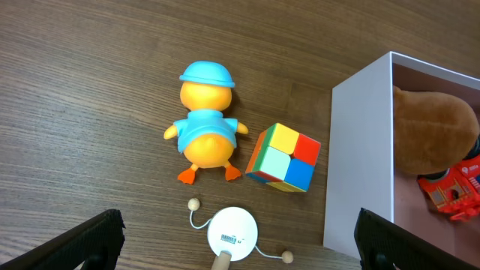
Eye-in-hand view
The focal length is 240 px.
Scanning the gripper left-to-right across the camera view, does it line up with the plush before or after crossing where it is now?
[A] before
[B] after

B

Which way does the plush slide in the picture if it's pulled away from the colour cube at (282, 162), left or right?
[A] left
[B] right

B

